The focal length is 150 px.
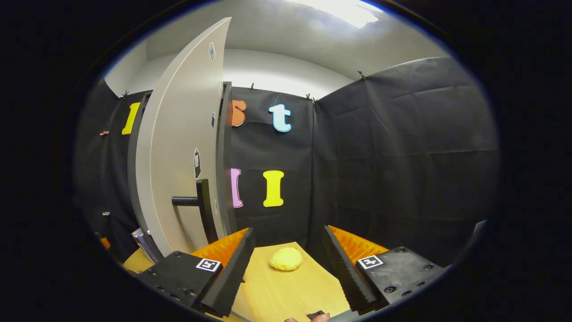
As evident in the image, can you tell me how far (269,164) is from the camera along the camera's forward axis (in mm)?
282

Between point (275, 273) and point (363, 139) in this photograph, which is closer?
point (275, 273)

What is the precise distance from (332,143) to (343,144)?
2.9 centimetres

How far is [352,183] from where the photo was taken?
0.747 ft

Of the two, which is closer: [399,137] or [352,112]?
[399,137]

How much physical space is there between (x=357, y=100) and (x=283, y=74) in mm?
226

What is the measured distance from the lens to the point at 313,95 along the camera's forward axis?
1.139 ft

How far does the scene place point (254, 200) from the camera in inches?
10.41

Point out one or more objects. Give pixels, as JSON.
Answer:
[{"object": "dark bar handle", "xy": [197, 201]}]

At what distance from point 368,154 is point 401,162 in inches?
2.31

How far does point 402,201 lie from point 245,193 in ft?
0.87

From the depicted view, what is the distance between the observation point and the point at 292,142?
12.03 inches

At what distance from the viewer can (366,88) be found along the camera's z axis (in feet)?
0.63

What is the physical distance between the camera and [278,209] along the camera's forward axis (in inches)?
11.14

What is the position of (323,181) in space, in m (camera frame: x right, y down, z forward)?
(0.075, 0.040, 0.288)

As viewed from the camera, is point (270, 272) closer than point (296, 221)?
Yes

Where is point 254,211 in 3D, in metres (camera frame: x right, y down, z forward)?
(-0.063, 0.104, 0.263)

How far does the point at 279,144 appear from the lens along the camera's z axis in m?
0.29
